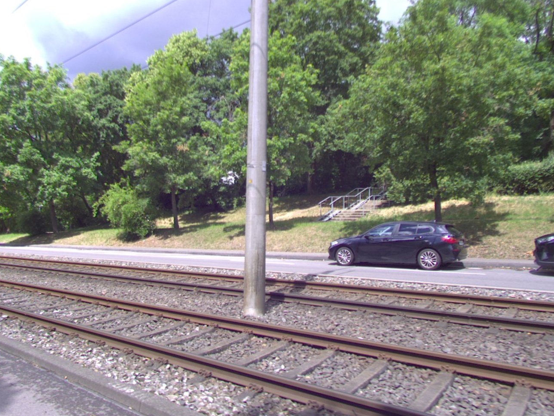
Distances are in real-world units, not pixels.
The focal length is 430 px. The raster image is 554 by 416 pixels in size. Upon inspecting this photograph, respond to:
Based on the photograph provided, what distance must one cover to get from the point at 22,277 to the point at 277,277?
25.8 feet

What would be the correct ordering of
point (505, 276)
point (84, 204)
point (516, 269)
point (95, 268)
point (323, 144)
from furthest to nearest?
point (84, 204)
point (323, 144)
point (95, 268)
point (516, 269)
point (505, 276)

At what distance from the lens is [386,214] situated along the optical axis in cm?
2539

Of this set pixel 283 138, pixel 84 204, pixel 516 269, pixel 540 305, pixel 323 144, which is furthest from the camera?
pixel 84 204

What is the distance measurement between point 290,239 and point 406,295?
12847 mm

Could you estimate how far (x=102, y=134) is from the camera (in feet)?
118

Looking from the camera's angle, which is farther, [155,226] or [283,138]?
[155,226]

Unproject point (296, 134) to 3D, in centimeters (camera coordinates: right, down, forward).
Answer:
(102, -376, 2278)

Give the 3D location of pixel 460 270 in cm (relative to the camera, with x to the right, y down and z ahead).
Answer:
(515, 172, 1238)

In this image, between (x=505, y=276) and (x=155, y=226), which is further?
(x=155, y=226)

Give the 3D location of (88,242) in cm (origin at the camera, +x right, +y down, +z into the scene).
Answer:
(-1375, 246, 3035)

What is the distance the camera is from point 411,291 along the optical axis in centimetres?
824

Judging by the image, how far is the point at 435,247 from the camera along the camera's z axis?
12874 mm

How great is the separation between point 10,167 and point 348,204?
2547 cm

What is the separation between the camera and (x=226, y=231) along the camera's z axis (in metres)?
24.7

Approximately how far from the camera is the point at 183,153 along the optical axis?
2563 centimetres

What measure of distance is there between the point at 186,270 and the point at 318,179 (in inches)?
1085

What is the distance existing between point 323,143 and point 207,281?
2114 centimetres

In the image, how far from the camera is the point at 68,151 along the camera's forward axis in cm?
3599

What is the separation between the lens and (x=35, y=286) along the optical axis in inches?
384

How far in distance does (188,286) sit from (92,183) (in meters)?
34.4

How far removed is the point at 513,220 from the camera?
1722 centimetres

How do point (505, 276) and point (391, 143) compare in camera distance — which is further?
point (391, 143)
